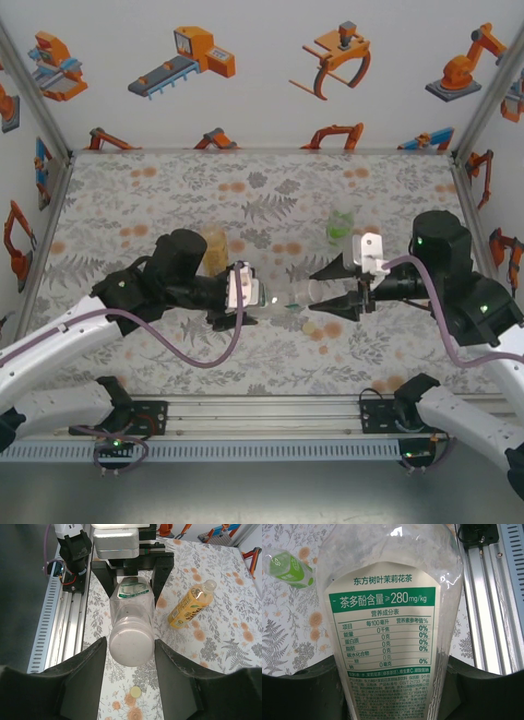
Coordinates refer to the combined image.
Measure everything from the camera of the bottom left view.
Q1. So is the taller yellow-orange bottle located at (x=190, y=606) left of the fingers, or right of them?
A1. right

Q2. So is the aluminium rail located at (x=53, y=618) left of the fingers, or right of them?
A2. left

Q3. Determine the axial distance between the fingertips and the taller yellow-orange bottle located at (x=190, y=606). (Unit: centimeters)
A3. 21.6 centimeters

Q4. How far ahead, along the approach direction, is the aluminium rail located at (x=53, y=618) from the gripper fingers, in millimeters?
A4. 240 millimeters

